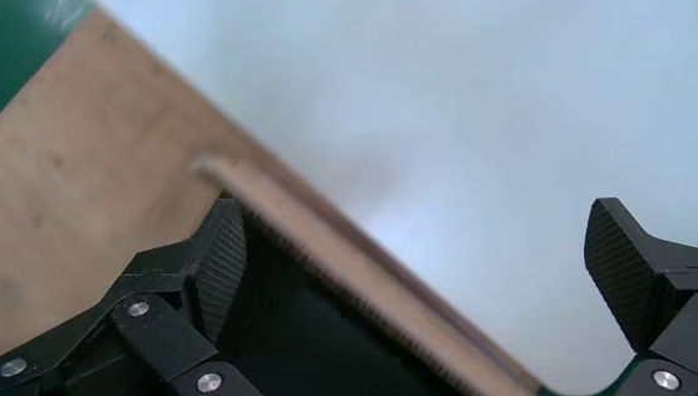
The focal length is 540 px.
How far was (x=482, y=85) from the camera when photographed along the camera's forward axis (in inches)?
17.92

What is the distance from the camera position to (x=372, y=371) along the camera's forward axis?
494mm

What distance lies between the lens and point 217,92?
0.426 meters

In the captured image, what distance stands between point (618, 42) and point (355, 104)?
0.808ft

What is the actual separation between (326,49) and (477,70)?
130 mm

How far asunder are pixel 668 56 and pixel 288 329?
0.424 metres

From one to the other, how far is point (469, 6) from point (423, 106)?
93 millimetres

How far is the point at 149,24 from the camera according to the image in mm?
414

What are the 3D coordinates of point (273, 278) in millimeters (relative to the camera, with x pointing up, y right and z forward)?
(-69, -64, 465)

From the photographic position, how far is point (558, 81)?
1.522 ft

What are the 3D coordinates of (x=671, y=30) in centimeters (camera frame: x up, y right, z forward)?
(15.4, 29.6, 47.6)

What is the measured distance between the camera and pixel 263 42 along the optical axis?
1.400ft

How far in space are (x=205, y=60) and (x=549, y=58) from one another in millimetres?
290

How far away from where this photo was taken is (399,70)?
444 mm

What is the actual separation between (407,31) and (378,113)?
2.82 inches

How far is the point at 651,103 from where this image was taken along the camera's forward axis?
1.571 feet

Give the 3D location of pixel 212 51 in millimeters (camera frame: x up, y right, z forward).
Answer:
(114, -106, 422)

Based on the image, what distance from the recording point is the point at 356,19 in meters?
0.435
